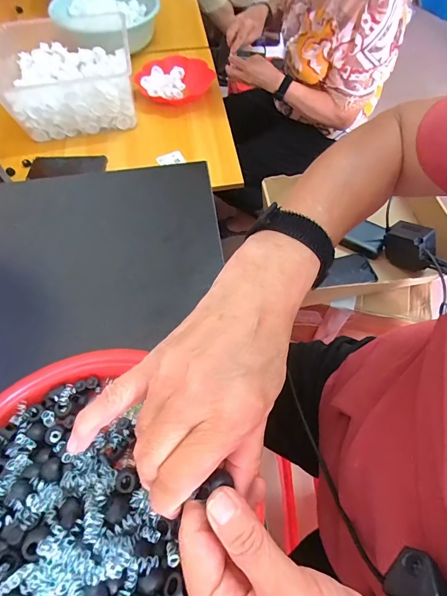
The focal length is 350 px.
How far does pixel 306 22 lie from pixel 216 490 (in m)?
1.032

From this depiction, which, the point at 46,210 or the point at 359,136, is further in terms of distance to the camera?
the point at 46,210

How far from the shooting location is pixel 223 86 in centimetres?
169.9

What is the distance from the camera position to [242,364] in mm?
174

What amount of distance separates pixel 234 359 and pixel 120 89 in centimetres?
84.8

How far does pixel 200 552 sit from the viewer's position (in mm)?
178

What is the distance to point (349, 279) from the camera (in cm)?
67.9

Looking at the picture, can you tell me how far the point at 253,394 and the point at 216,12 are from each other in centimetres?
197.5

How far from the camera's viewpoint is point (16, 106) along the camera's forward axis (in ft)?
2.646

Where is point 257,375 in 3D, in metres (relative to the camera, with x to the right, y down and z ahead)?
(0.018, 0.038, 0.175)

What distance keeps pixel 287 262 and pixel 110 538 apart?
0.217m

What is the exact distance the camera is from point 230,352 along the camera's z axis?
177mm

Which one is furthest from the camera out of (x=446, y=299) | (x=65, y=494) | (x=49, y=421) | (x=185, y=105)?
(x=185, y=105)

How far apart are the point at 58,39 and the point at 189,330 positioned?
107.5cm

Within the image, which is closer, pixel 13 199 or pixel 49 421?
pixel 49 421

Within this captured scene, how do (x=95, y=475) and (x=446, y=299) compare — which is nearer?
(x=95, y=475)

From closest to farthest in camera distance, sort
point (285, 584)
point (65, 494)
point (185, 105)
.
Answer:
point (285, 584) → point (65, 494) → point (185, 105)

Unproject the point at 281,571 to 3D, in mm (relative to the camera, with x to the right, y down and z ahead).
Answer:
(27, 123, 162)

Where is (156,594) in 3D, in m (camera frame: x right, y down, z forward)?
(-0.041, 0.190, 0.240)

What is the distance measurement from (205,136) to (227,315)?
0.780 metres

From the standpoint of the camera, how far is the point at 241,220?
121.2 cm

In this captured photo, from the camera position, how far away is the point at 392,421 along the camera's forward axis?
0.946ft

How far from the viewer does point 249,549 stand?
0.168 metres
